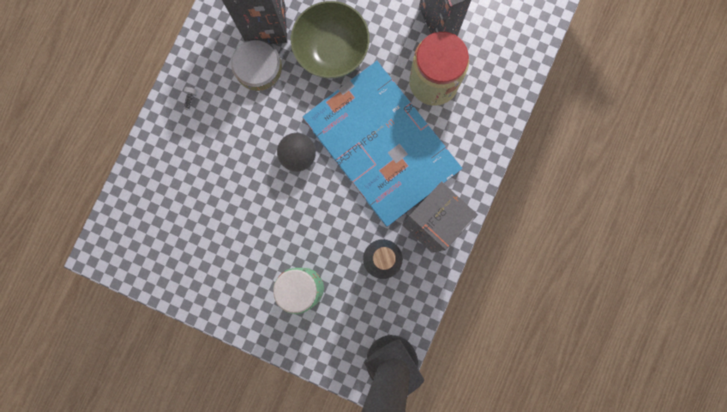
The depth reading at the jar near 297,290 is 929 mm.
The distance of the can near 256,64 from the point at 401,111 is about 263 mm.
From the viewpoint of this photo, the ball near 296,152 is 1015 mm away.
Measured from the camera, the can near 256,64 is 1062 mm away.
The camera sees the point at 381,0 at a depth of 1107 mm.
